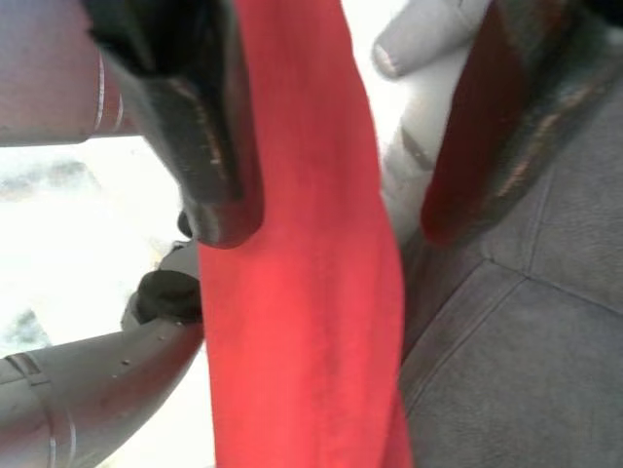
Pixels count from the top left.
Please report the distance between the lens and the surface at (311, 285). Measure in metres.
roughly 0.113 m
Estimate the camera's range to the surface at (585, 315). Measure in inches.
roughly 14.1 in
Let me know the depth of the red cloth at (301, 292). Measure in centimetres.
roughly 11.2 cm
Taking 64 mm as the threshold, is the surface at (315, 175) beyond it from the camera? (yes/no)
yes
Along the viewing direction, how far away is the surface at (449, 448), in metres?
roughly 0.392 m
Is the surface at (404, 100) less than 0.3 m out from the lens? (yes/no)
no
